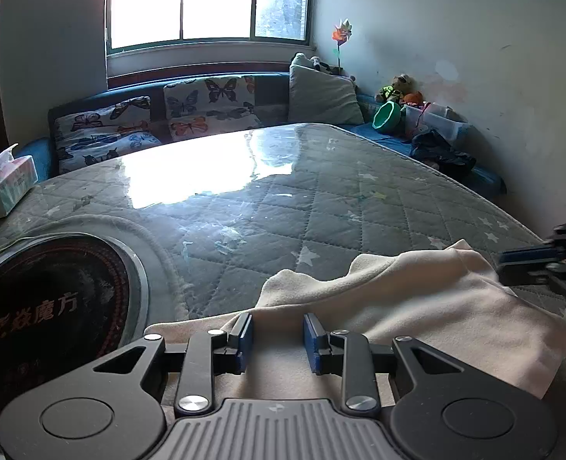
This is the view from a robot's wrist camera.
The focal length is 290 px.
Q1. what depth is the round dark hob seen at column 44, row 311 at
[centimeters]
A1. The depth of the round dark hob seen at column 44, row 311 is 16.9cm.

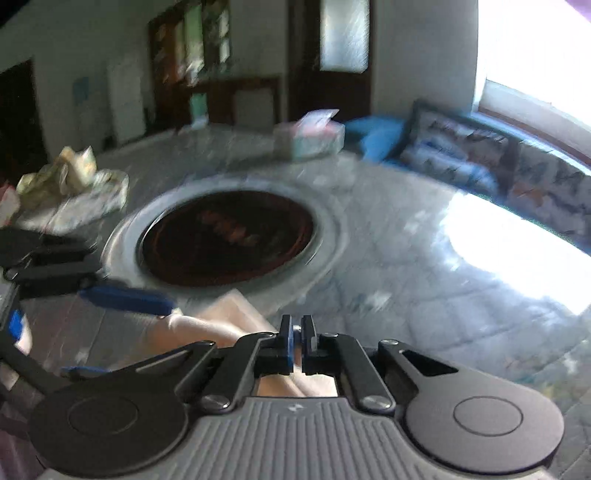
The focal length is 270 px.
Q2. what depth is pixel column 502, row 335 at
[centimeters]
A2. The depth of pixel column 502, row 335 is 19.7cm.

